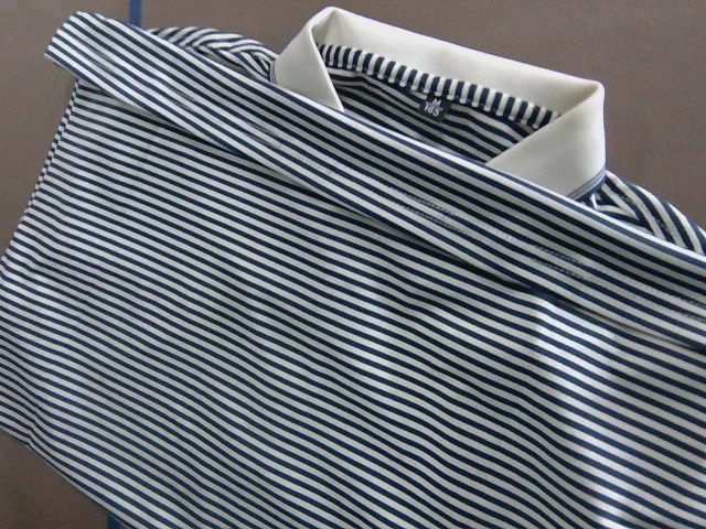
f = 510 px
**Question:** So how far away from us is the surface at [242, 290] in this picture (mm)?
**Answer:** Around 284 millimeters.

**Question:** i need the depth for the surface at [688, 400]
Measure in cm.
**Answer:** Around 23.0 centimeters.

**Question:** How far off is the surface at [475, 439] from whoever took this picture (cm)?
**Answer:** Around 25.1 centimeters.

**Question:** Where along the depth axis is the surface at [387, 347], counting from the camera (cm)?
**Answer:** Around 26.5 centimeters.

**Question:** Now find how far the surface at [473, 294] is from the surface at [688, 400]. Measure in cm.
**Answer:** Around 10.6 centimeters.

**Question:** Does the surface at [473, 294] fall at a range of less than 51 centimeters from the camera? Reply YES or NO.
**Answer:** YES.

